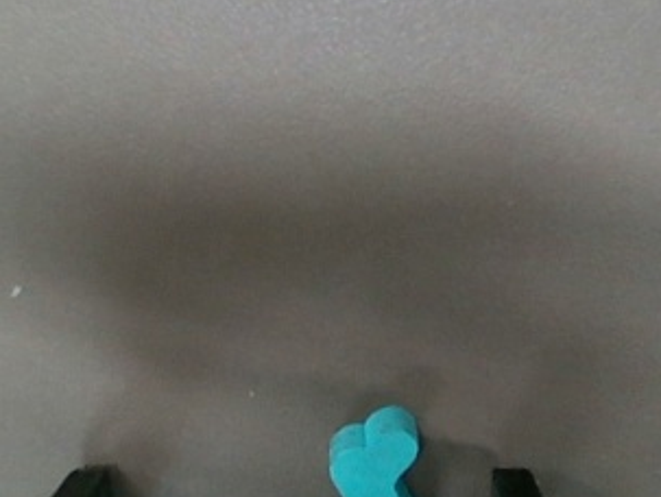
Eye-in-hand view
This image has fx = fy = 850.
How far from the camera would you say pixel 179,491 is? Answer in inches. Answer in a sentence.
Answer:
It's about 6.2 inches away.
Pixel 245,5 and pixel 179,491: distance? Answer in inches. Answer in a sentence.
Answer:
They're about 3.5 inches apart.
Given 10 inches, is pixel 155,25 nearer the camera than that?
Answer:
yep
